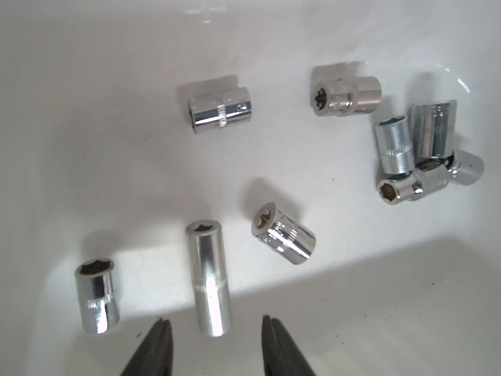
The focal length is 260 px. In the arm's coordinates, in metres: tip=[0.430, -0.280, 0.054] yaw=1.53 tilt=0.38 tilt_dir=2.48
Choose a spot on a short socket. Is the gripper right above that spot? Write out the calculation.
Short socket: pixel (276, 228)
Where the gripper would land: (206, 294)
Gap right in the image ≈ 0.030 m
Gap up in the image ≈ 0.029 m
Image right, in the arm's axes = (cos(yaw), sin(yaw)) = (cos(1.53), sin(1.53)) = (0.041, 0.999)
Image up, in the arm's axes = (-sin(yaw), cos(yaw)) = (-0.999, 0.041)
Move = gap right · image right + gap up · image up = 0.030 · (0.041, 0.999) + 0.029 · (-0.999, 0.041) = (-0.028, 0.031) m
Target = tip + move = (0.430, -0.280) + (-0.028, 0.031) = (0.402, -0.249) m
Distance to move = √((-0.028)² + 0.031²) = 0.042 m
Lined up (within 0.02 m)? 0.042 ≥ 0.02, so no
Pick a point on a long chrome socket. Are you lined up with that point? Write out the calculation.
Long chrome socket: pixel (204, 231)
Where the gripper would land: (206, 294)
Gap right in the image ≈ -0.001 m
Gap up in the image ≈ 0.028 m
Image right, in the arm's axes = (cos(yaw), sin(yaw)) = (cos(1.53), sin(1.53)) = (0.041, 0.999)
Image up, in the arm's axes = (-sin(yaw), cos(yaw)) = (-0.999, 0.041)
Move = gap right · image right + gap up · image up = -0.001 · (0.041, 0.999) + 0.028 · (-0.999, 0.041) = (-0.028, 0.000) m
Target = tip + move = (0.430, -0.280) + (-0.028, 0.000) = (0.402, -0.280) m
Distance to move = √((-0.028)² + 0.000²) = 0.028 m
Lined up (within 0.02 m)? 0.028 ≥ 0.02, so no
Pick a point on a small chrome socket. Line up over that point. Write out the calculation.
Small chrome socket: pixel (216, 110)
Where the gripper would land: (206, 294)
Gap right in the image ≈ 0.004 m
Gap up in the image ≈ 0.075 m
Image right, in the arm's axes = (cos(yaw), sin(yaw)) = (cos(1.53), sin(1.53)) = (0.041, 0.999)
Image up, in the arm's axes = (-sin(yaw), cos(yaw)) = (-0.999, 0.041)
Move = gap right · image right + gap up · image up = 0.004 · (0.041, 0.999) + 0.075 · (-0.999, 0.041) = (-0.075, 0.007) m
Target = tip + move = (0.430, -0.280) + (-0.075, 0.007) = (0.355, -0.273) m
Distance to move = √((-0.075)² + 0.007²) = 0.075 m
Lined up before the move (within 0.02 m)? 0.075 ≥ 0.02, so no
